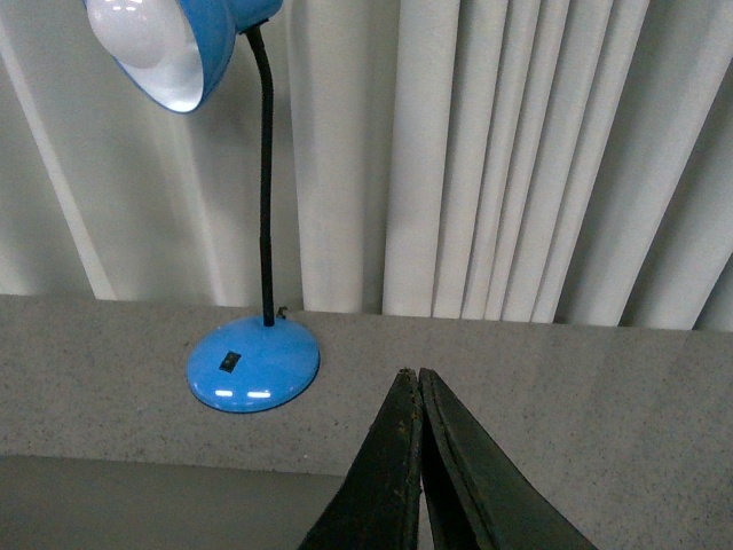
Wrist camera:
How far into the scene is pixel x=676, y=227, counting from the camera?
51.9 cm

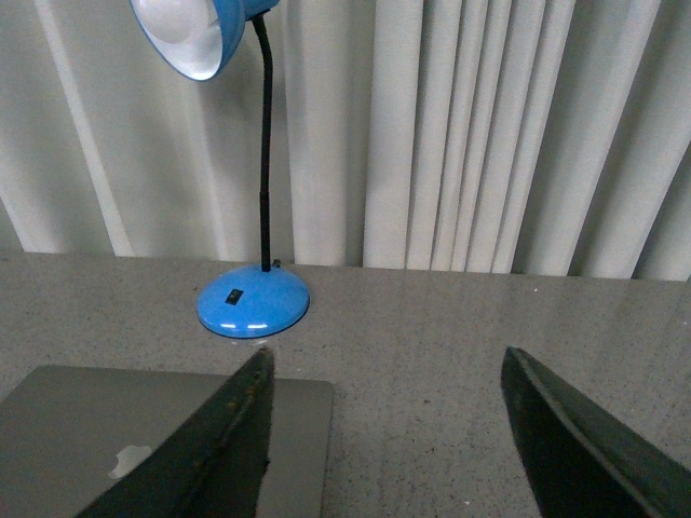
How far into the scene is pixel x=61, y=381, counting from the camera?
42.7 cm

